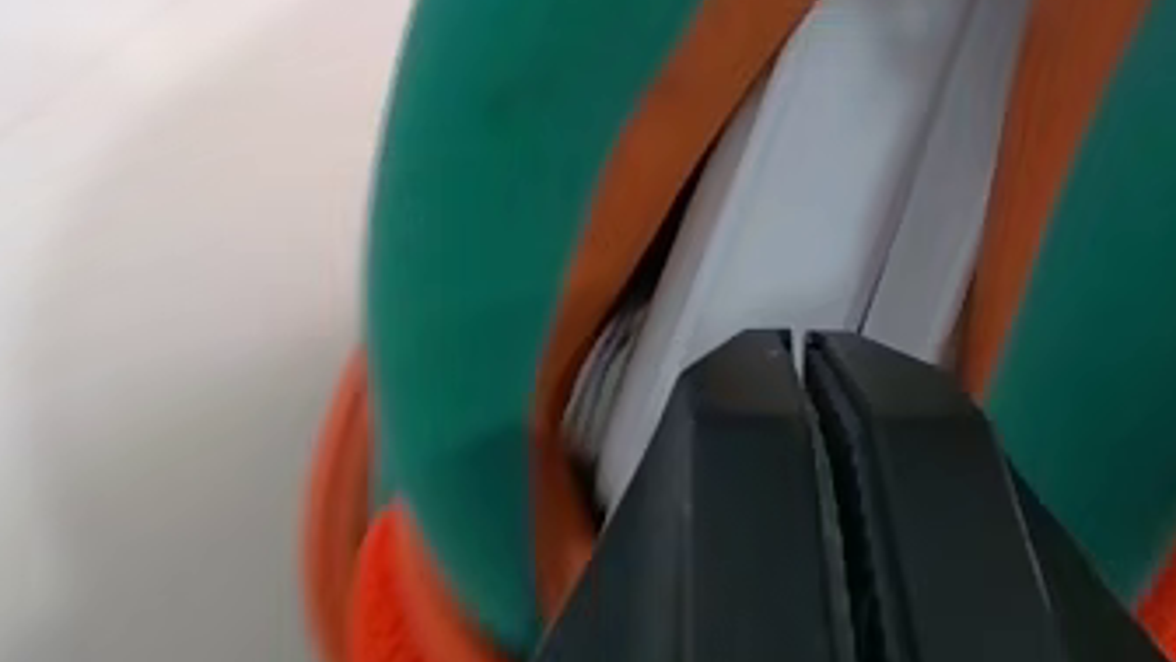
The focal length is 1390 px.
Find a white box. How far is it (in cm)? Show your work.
Position in the image: (866, 141)
Endpoints: (743, 108), (974, 245)
Size in the image = √((974 - 743)² + (245 - 108)²) = 269 px
Actual size ≈ 2.1 cm
Depth = focal length × actual size / size in the image = 1390 × 2.1 / 269 = 10.9 cm
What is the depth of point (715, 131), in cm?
10.0
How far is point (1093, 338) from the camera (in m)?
0.10
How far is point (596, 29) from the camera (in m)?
0.10
